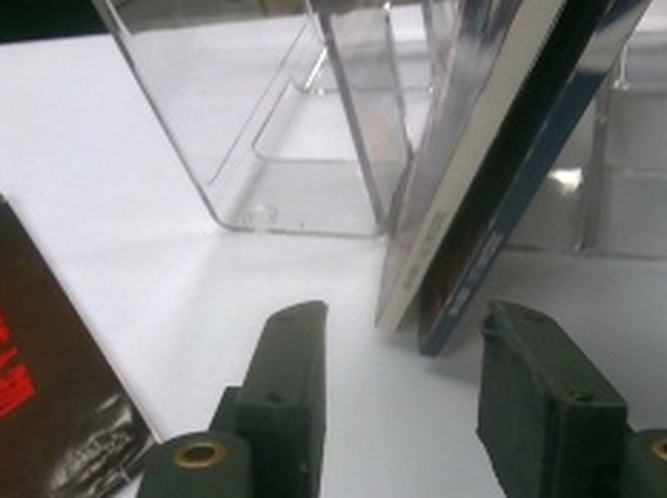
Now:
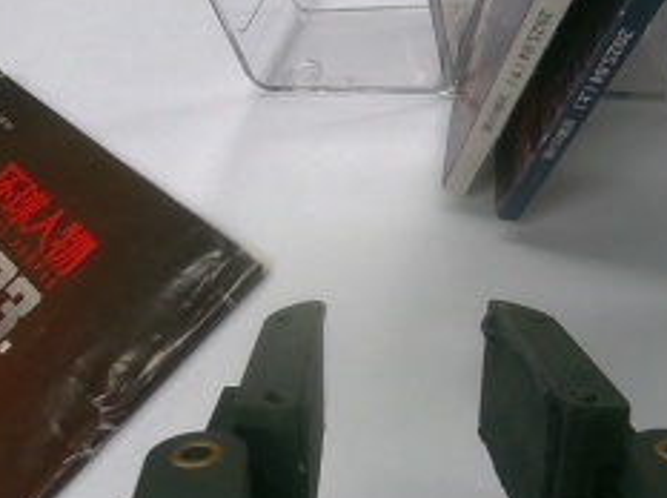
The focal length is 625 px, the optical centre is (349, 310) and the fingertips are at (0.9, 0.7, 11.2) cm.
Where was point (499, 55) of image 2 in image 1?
[426, 201]
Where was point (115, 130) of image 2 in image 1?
[90, 263]
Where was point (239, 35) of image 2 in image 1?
[205, 182]
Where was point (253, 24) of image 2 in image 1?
[223, 169]
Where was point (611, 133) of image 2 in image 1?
[513, 280]
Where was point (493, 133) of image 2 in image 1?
[420, 273]
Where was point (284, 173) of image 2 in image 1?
[240, 308]
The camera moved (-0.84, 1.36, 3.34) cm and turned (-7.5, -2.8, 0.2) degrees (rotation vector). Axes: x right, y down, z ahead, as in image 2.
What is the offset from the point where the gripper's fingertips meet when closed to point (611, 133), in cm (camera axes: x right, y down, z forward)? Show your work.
In image 1: (513, 280)
Lens distortion: small
Without the rotation = (513, 280) rotated by (7.5, 2.8, -0.2) degrees = (549, 195)
Shift in x = 549 - 611 = -62 px
Pixels from centre = 549 - 349 = 200 px
Depth = (focal length · move right - pixels from centre · move ahead) / shift = (625 · (-0.84) - 200 · 3.34) / (-62) = (-525 - 668) / (-62) = -1193 / (-62) = 19.2 cm
Right of the camera = (x - centre x) · depth / focal length = (611 - 349) · 19.2 / 625 = 8.0 cm
Down from the camera = (y - centre y) · depth / focal length = (133 - 310) · 19.2 / 625 = -5.4 cm
Offset = (right, down, depth) - fingertips = (8.0, -5.4, 19.2) - (0.9, 0.7, 11.2) = (7.1, -6.1, 8.0) cm
Between the fingers? no
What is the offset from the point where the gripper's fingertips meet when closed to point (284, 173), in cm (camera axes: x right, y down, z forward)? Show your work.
In image 1: (240, 308)
Lens distortion: small
Without the rotation = (240, 308) rotated by (7.5, 2.8, -0.2) degrees = (270, 226)
Shift in y = 226 - 173 = 53 px
Pixels from centre = 226 - 310 = -84 px
Depth = (focal length · move down - pixels from centre · move ahead) / shift = (625 · 1.36 - (-84) · 3.34) / 53 = (850 - (-280.56)) / 53 = 1130.56 / 53 = 21.3 cm
Right of the camera = (x - centre x) · depth / focal length = (284 - 349) · 21.3 / 625 = -2.2 cm
Down from the camera = (y - centre y) · depth / focal length = (173 - 310) · 21.3 / 625 = -4.7 cm
Offset = (right, down, depth) - fingertips = (-2.2, -4.7, 21.3) - (0.9, 0.7, 11.2) = (-3.1, -5.4, 10.1) cm
Between the fingers? no
